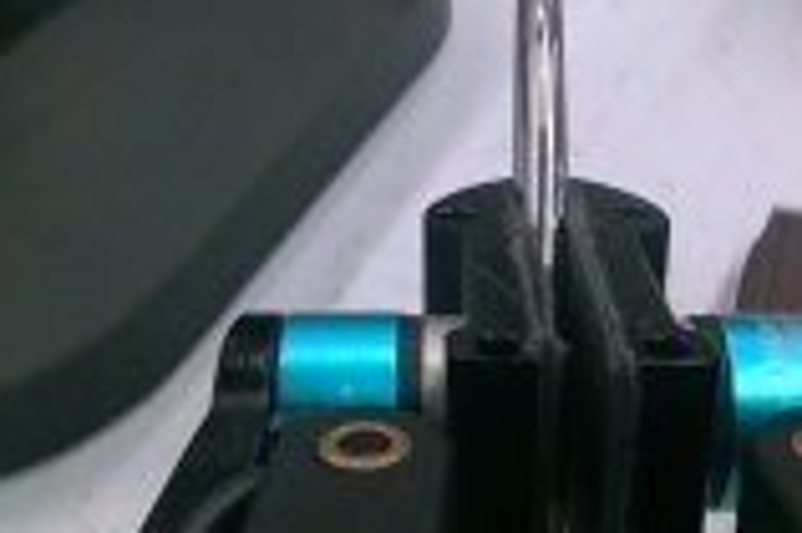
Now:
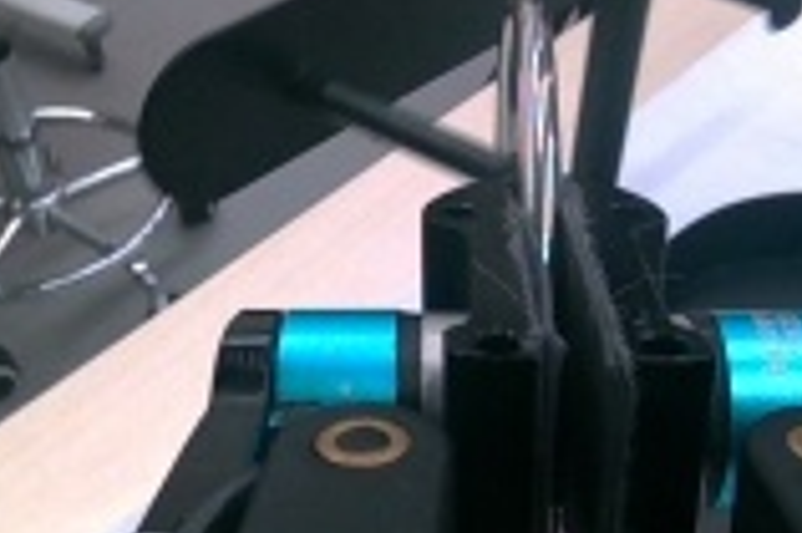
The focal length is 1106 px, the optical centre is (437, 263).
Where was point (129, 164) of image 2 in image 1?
out of view
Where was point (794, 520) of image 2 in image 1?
on the gripper
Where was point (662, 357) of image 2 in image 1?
on the gripper
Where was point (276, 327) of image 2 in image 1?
on the gripper
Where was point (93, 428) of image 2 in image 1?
out of view
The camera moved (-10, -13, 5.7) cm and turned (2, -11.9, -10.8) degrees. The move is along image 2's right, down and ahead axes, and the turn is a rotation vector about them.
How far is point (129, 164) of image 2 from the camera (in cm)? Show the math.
Match in image 1: out of view, so can't triangulate
Depth ≈ 137.0 cm
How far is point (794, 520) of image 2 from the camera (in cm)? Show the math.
Match in image 1: it moves with the camera, so can't triangulate
Depth ≈ 6.7 cm
